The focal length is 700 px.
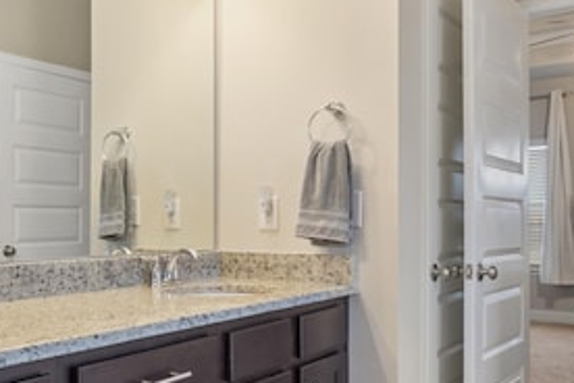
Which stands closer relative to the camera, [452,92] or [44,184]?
[44,184]

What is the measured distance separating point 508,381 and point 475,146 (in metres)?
1.02

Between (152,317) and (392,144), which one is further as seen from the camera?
(392,144)

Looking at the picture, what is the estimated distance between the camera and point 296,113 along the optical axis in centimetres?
257

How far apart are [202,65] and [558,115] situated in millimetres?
6155

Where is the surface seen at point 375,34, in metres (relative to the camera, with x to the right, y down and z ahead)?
(0.27, -0.51, 2.43)

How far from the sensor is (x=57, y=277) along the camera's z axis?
2022mm

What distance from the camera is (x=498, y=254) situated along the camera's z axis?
2901 mm

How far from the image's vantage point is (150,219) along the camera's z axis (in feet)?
8.06

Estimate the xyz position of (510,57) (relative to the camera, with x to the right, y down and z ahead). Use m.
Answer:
(0.88, -0.54, 3.10)

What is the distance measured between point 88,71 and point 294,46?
76 cm

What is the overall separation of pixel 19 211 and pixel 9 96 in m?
0.34

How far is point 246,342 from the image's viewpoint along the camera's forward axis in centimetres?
184

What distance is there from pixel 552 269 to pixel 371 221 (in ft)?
20.3

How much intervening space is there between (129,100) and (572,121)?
6.64 metres

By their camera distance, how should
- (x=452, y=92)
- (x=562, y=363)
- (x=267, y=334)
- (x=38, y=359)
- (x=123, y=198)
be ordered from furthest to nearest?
(x=562, y=363)
(x=452, y=92)
(x=123, y=198)
(x=267, y=334)
(x=38, y=359)

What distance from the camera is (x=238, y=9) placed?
8.88 ft

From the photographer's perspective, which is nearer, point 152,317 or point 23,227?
point 152,317

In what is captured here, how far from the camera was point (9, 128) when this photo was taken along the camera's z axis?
1.95m

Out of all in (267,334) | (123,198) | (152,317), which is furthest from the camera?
(123,198)

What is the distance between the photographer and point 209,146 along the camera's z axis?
2.69 meters

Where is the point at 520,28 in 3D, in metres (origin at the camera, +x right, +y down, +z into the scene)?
(0.96, -0.68, 3.26)

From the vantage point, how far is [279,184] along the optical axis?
2.59 meters
